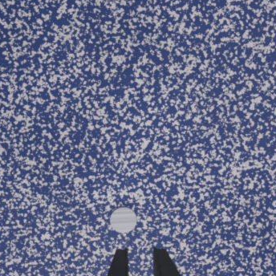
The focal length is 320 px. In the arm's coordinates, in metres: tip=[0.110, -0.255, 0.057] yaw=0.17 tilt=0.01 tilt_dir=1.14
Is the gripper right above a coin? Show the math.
Coin: pixel (123, 219)
Going straight down, the gripper lands at: (133, 205)
Gap right in the picture ~ -0.008 m
Gap up in the picture ~ -0.010 m
Picture right, in the arm's axes = (cos(yaw), sin(yaw)) = (cos(0.17), sin(0.17)) = (0.986, 0.169)
Picture up, in the arm's axes = (-sin(yaw), cos(yaw)) = (-0.169, 0.986)
Move = gap right * picture right + gap up * picture up = -0.008 * (0.986, 0.169) + (-0.010) * (-0.169, 0.986) = (-0.006, -0.011) m
Goal = tip + move = (0.110, -0.255) + (-0.006, -0.011) = (0.104, -0.266) m
Length of the move = sqrt((-0.006)**2 + (-0.011)**2) = 0.013 m
Lined up (within 0.02 m)? 0.013 < 0.02, so yes
